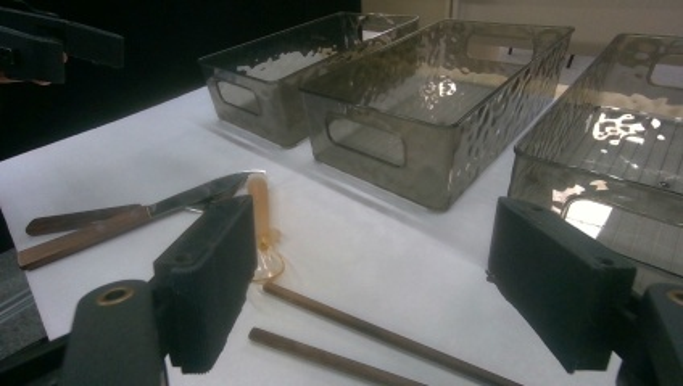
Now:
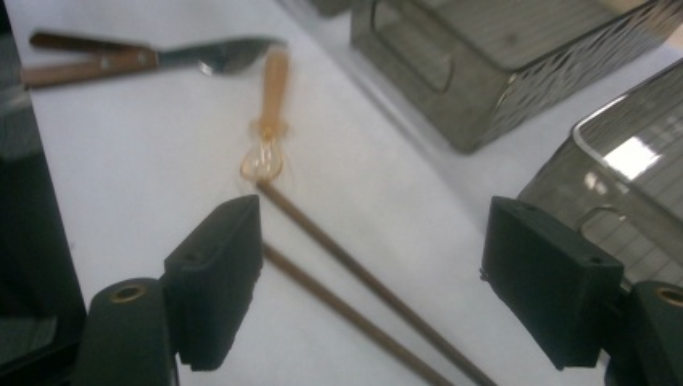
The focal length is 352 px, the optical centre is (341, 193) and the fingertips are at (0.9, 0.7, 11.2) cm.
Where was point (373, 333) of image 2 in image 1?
out of view
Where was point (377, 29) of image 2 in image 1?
[336, 141]
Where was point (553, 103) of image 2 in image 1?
[495, 155]
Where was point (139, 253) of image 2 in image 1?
out of view
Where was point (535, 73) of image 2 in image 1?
[469, 126]
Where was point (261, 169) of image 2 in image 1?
[264, 272]
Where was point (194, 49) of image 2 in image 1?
[181, 195]
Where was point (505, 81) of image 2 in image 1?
[449, 136]
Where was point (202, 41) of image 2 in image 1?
[187, 190]
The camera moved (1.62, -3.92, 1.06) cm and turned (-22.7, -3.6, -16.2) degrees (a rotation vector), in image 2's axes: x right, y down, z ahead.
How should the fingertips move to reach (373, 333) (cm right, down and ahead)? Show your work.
Match in image 1: out of view, so can't triangulate
Depth ≈ 18.8 cm
Right of the camera = (x - centre x) · depth / focal length = (373 - 341) · 18.8 / 352 = 1.7 cm
Down from the camera = (y - centre y) · depth / focal length = (333 - 193) · 18.8 / 352 = 7.5 cm
Offset = (right, down, depth) - fingertips = (1.7, 7.5, 18.8) - (0.9, 0.7, 11.2) = (0.8, 6.8, 7.6) cm
If I closed now, would that point be between the fingertips? no
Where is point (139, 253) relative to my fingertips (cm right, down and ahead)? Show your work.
Match in image 1: out of view, so can't triangulate
Depth ≈ 20.6 cm
Right of the camera = (x - centre x) · depth / focal length = (139 - 341) · 20.6 / 352 = -11.8 cm
Down from the camera = (y - centre y) · depth / focal length = (253 - 193) · 20.6 / 352 = 3.5 cm
Offset = (right, down, depth) - fingertips = (-11.8, 3.5, 20.6) - (0.9, 0.7, 11.2) = (-12.7, 2.8, 9.4) cm
If I closed now, would that point be between the fingertips? no
